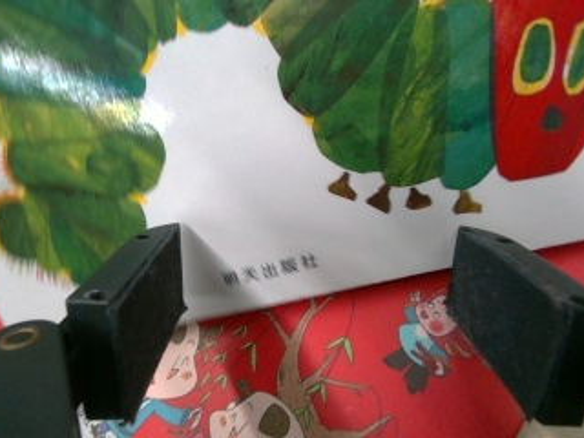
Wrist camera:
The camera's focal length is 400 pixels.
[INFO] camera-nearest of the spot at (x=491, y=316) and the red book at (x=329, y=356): The spot at (x=491, y=316)
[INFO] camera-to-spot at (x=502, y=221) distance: 93mm
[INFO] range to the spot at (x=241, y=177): 92mm
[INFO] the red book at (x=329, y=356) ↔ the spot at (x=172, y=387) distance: 45mm
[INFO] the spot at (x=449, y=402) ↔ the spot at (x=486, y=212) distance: 45mm
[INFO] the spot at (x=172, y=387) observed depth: 111mm
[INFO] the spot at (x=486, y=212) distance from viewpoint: 93mm
